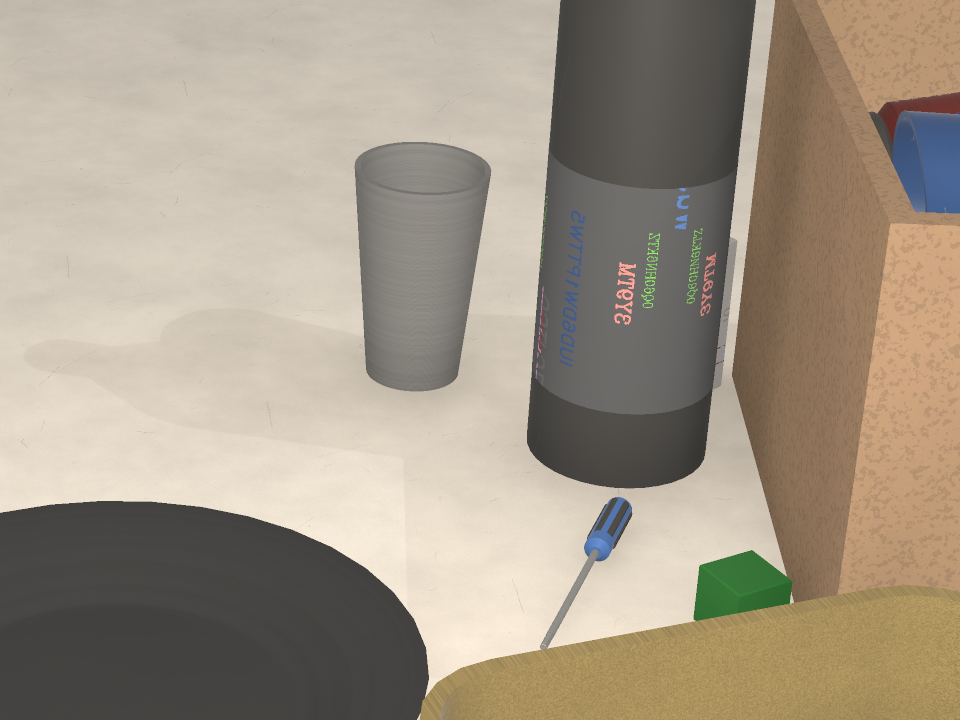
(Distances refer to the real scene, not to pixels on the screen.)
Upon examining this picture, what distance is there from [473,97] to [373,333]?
411 millimetres

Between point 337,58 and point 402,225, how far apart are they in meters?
0.491

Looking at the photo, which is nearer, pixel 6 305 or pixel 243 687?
pixel 243 687

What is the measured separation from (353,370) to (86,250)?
20.0 cm

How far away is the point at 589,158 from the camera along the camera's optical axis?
1.189 meters

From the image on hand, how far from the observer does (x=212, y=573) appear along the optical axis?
45.02 inches

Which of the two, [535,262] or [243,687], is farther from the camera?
[535,262]

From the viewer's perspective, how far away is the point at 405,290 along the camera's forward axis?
1.301m

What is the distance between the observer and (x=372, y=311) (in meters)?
1.319

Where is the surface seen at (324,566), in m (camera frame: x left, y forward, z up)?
(0.067, 1.136, -0.089)

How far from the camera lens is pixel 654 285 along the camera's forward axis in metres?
1.208

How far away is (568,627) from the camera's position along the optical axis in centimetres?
114.3

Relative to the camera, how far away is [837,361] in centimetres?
109.5

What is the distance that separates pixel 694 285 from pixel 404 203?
0.153 m

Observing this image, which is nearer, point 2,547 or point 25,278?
point 2,547

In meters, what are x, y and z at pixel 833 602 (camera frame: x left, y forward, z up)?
(-0.137, 1.023, -0.094)

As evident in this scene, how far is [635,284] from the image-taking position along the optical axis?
120.7 centimetres

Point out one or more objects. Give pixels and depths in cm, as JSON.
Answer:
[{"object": "cube", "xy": [739, 586], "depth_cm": 112.7}]
